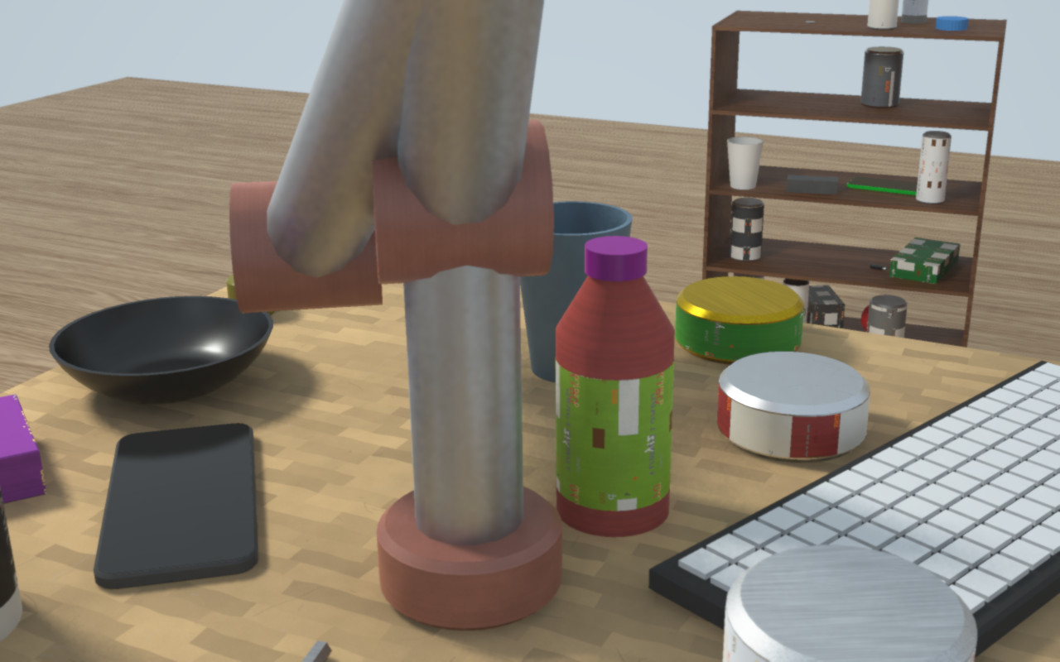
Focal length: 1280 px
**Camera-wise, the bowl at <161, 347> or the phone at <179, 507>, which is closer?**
the phone

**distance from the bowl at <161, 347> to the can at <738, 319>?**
38.2 cm

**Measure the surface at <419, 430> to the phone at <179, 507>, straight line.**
17.1 cm

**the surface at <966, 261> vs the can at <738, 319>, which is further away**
the surface at <966, 261>

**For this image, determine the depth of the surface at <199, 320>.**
86.9 cm

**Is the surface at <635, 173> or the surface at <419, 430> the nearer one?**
the surface at <419, 430>

